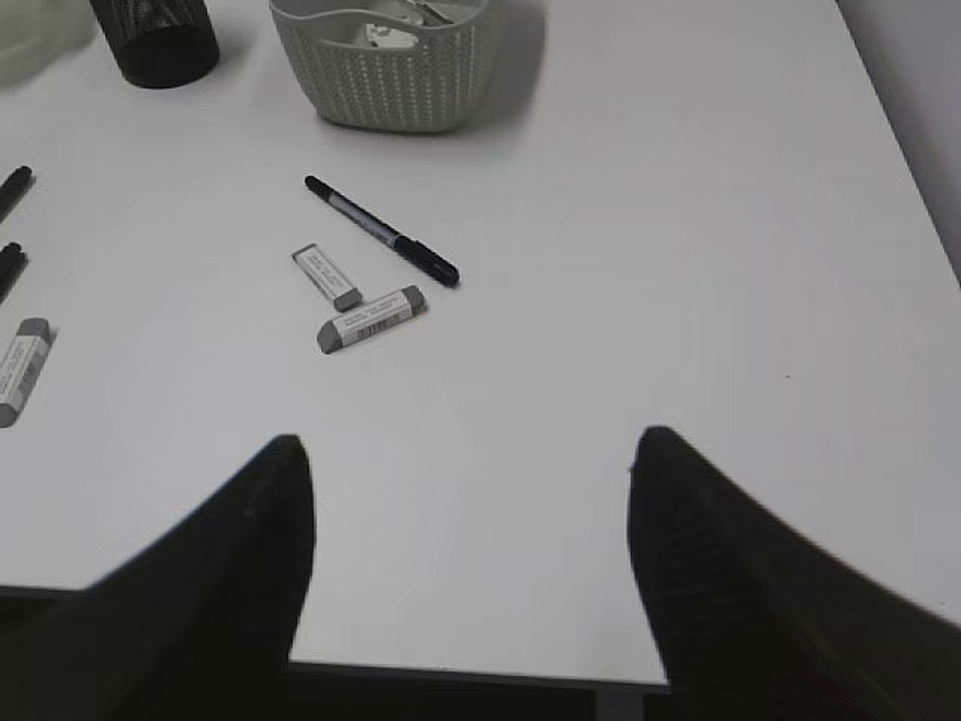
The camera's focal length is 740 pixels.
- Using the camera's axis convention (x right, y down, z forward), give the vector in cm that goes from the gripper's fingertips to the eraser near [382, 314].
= [-5.7, -3.6, 30.0]
